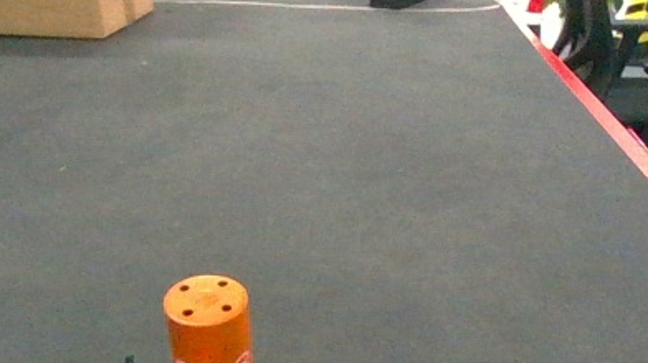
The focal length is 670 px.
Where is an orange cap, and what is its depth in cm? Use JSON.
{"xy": [210, 353], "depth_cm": 35.0}
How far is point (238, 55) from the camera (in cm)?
109.1
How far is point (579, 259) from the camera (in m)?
0.559
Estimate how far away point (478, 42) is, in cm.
120.2
